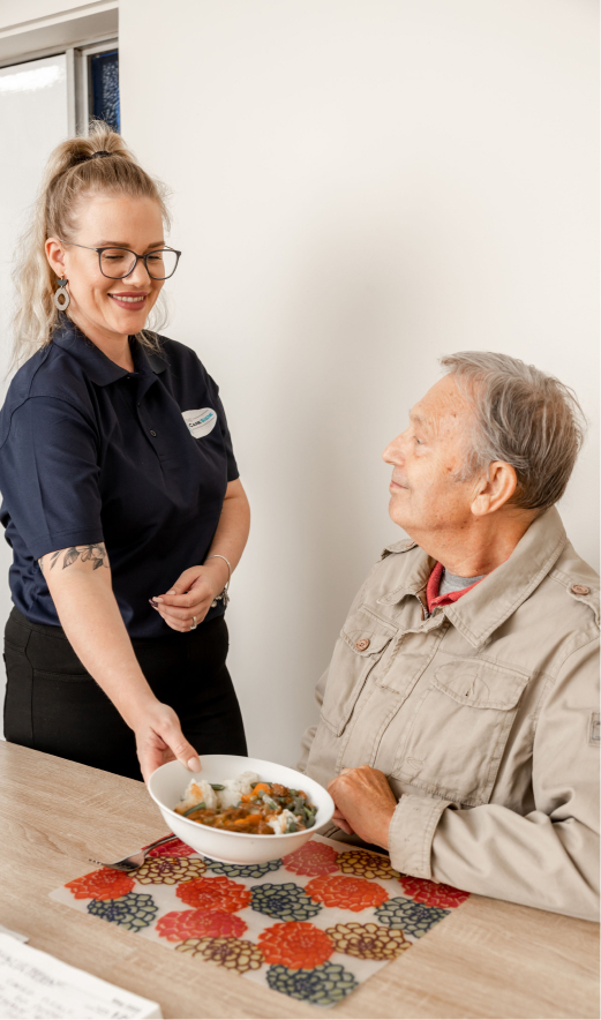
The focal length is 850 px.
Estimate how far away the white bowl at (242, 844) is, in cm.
121.0
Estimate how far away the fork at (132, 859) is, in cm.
124.9
